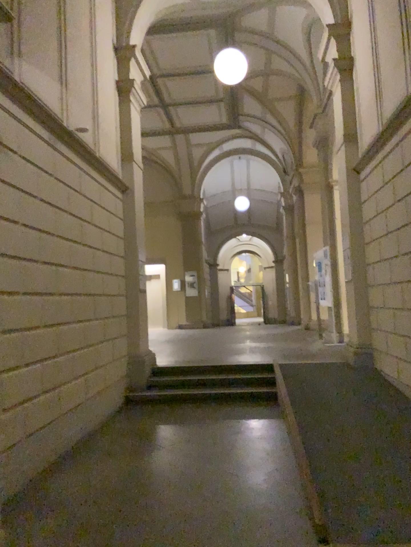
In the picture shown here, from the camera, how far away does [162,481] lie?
3363 mm

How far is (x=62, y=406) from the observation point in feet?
13.7

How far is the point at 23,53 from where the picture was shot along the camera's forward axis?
12.8ft

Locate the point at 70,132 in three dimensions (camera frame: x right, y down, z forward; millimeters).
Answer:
(-1386, -1400, 4730)

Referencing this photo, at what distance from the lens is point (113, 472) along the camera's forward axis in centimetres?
356

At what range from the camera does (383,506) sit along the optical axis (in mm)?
2723

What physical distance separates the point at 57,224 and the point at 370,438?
10.8 feet

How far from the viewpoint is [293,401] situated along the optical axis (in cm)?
475

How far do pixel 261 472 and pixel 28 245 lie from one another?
99.8 inches

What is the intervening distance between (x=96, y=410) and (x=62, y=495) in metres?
1.83

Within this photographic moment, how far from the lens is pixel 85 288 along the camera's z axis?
16.0 feet

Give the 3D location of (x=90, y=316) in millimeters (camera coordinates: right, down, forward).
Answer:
(-1252, 533, 4992)

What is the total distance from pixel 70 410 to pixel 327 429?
238cm

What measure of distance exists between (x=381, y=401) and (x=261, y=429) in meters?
1.19

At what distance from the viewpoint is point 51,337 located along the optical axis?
4027 mm

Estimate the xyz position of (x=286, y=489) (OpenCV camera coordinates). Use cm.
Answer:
(56, 153, 314)

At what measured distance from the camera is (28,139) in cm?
374
